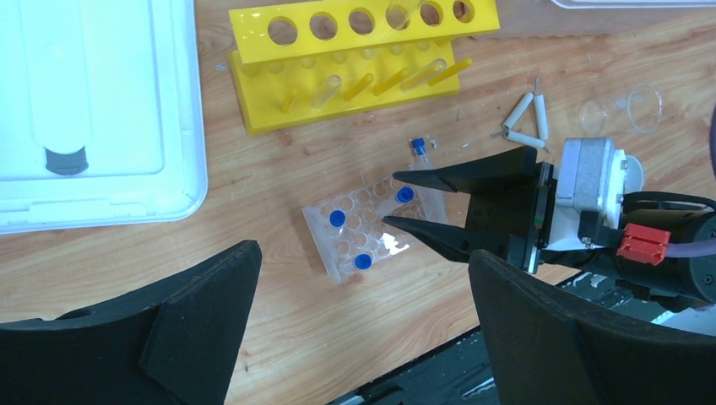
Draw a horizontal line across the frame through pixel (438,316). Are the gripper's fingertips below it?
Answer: No.
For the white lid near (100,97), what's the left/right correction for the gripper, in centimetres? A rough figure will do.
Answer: I'd say 23 centimetres to the left.
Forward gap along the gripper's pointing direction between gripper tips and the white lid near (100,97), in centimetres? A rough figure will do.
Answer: Around 18 centimetres forward.
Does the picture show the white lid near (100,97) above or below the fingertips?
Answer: In the picture, the white lid near (100,97) is above the fingertips.
